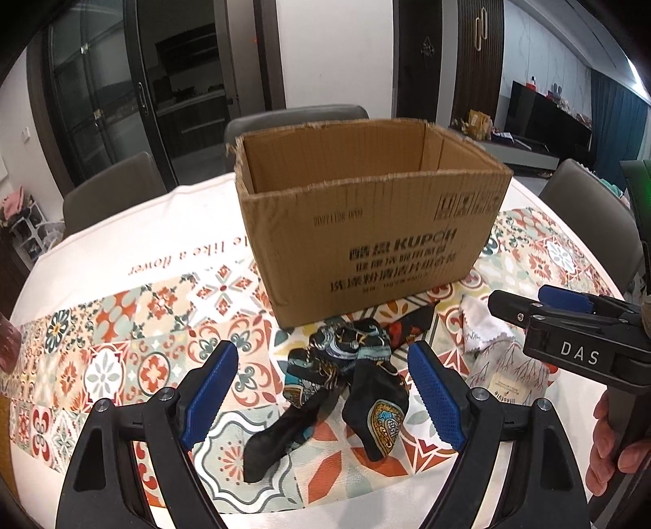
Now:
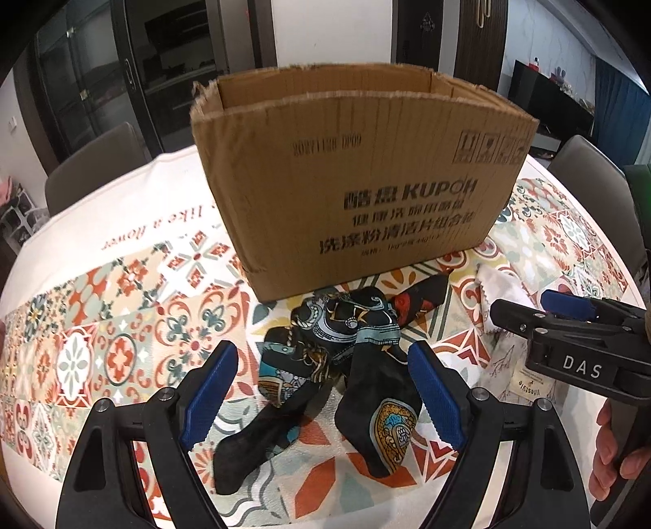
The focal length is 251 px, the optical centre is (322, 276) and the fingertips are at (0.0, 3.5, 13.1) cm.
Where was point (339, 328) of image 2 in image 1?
[345, 348]
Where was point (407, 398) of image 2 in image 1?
[397, 401]
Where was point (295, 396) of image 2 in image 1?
[312, 399]
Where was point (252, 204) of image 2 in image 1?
[282, 257]
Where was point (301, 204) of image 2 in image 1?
[318, 258]
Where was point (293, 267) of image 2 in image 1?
[309, 302]
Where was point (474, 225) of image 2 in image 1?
[457, 263]
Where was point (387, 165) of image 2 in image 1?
[382, 227]
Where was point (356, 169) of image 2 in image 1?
[359, 232]
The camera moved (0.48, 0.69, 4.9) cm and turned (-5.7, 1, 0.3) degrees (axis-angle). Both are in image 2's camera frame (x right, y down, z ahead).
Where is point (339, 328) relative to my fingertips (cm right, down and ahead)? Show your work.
Match in image 1: (345, 348)
Lens distortion: small
With the camera's turn undone = (345, 348) rotated by (5.7, -1, -0.3) degrees = (340, 321)
Shift in y = 321 - 328 = -7 px, too small to triangulate
Depth by eye ≈ 12.7 cm
Right of the camera = (x - centre x) * depth / focal length = (339 - 322) * 12.7 / 251 = 0.9 cm
Down from the camera = (y - centre y) * depth / focal length = (328 - 276) * 12.7 / 251 = 2.6 cm
Offset = (right, down, depth) - fingertips = (0.9, 2.6, 12.7) - (0.0, 3.5, 13.1) = (0.9, -0.9, -0.4) cm
Would the fingertips close on that exact spot? yes
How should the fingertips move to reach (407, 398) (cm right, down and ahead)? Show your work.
Match in image 1: (397, 401)
Lens distortion: too large to triangulate
Depth by eye ≈ 11.5 cm
Right of the camera ≈ 4.5 cm
Down from the camera ≈ 6.4 cm
Offset = (right, down, depth) - fingertips = (4.5, 6.4, 11.5) - (0.0, 3.5, 13.1) = (4.5, 2.9, -1.6) cm
Would the fingertips close on that exact spot? no
